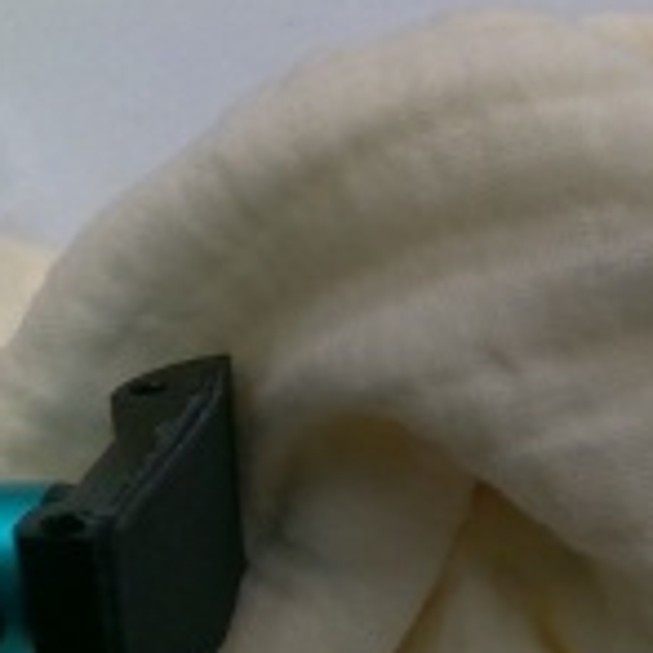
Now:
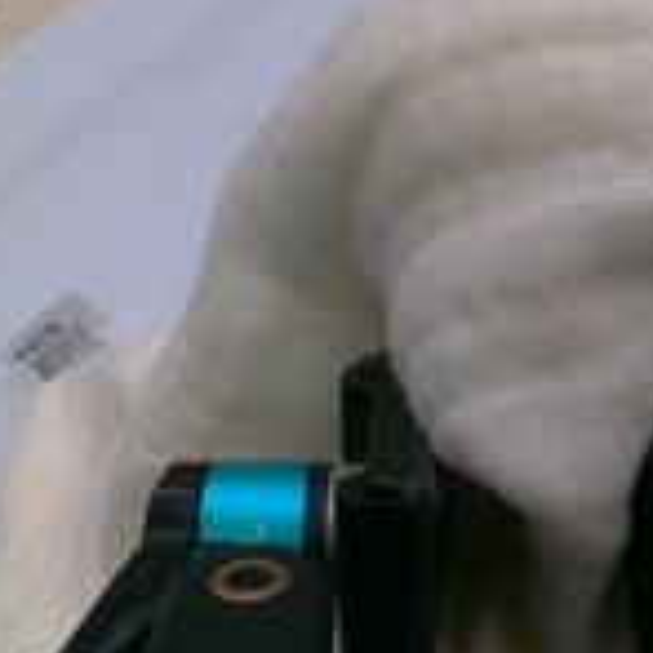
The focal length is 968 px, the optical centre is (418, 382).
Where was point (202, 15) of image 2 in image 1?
out of view
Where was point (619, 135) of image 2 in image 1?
moved
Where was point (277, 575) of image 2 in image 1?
on the gripper
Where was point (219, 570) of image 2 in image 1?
on the gripper
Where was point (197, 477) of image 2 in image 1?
on the gripper
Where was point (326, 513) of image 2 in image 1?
on the gripper
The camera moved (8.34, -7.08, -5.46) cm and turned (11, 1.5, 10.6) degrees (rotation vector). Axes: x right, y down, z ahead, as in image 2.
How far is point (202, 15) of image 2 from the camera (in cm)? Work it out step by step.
In image 1: out of view, so can't triangulate
Depth by eye ≈ 35.8 cm
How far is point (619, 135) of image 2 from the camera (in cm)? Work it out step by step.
In image 1: it moved, so can't triangulate
Depth by eye ≈ 8.7 cm
